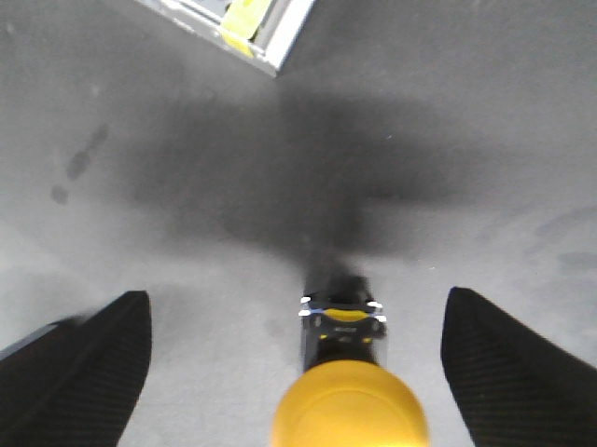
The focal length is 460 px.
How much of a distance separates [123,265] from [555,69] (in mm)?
189

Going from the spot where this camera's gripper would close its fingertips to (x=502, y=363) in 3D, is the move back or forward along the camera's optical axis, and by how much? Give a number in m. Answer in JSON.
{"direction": "back", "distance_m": 0.028}

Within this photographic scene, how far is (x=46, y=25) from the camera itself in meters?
0.186

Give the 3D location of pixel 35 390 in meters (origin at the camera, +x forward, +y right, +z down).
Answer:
(0.073, -0.041, 0.029)

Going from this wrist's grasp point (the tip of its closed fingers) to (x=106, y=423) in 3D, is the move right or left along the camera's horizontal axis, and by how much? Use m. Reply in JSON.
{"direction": "left", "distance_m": 0.039}

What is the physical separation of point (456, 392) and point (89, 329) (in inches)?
3.37

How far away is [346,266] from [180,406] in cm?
9.1

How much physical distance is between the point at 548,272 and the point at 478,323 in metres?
0.104

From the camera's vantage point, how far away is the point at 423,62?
183mm

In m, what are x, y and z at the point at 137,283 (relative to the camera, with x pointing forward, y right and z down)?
(0.192, -0.066, 0.031)

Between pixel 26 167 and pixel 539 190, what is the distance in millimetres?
206

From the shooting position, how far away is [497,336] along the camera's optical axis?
9.4 cm

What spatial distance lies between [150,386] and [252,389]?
0.140ft

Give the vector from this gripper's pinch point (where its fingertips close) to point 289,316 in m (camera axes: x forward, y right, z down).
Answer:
(0.070, -0.004, 0.014)

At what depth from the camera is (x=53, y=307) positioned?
0.194 metres

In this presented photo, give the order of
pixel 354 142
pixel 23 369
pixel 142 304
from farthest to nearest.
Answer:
pixel 354 142
pixel 142 304
pixel 23 369

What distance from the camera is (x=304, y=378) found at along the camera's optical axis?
0.380 feet

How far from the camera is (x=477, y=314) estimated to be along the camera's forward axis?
0.102 metres

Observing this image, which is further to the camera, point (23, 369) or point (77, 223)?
point (77, 223)

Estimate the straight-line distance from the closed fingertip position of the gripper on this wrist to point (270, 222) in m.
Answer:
0.073

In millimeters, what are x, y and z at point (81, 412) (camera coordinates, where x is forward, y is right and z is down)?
(84, -39, 37)

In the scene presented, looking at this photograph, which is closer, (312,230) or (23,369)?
(23,369)

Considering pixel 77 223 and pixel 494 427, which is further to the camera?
pixel 77 223

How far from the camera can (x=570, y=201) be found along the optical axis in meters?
0.184

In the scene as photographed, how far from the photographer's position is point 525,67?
0.181 meters

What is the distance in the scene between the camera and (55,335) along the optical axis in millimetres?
182

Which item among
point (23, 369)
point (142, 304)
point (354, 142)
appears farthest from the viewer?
point (354, 142)
